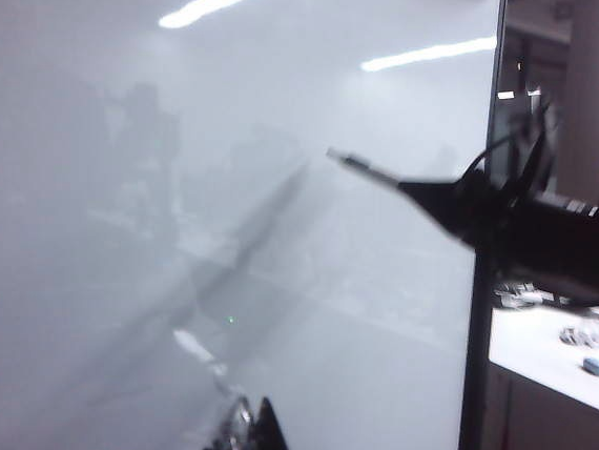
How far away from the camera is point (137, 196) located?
42.4 centimetres

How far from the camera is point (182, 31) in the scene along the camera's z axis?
427 mm

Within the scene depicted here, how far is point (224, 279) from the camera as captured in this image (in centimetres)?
48.4

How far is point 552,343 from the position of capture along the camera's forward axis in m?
1.351

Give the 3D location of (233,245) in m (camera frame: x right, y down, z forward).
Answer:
(-0.067, 0.021, 0.485)

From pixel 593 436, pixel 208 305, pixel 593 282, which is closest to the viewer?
pixel 593 282

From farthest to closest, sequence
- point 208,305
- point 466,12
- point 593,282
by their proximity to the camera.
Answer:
point 466,12, point 208,305, point 593,282

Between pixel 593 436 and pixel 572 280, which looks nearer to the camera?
pixel 572 280

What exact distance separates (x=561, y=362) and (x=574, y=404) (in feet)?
0.656

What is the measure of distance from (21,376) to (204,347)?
15.9cm

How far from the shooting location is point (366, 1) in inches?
21.22

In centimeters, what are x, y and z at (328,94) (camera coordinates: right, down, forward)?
(3.2, -14.5, 52.7)

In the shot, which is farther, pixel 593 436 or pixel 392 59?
pixel 593 436

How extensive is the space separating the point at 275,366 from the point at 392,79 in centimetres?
36.5

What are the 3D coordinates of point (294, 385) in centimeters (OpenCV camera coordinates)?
(-0.5, 18.6, 55.3)

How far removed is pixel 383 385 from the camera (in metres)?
0.637

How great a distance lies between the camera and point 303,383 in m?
0.560

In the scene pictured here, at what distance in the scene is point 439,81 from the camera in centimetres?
62.5

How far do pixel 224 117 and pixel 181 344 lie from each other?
0.225 m

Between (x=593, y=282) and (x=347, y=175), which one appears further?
(x=347, y=175)

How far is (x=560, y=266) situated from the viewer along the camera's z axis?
36.6cm

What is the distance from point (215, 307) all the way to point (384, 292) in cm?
23.6
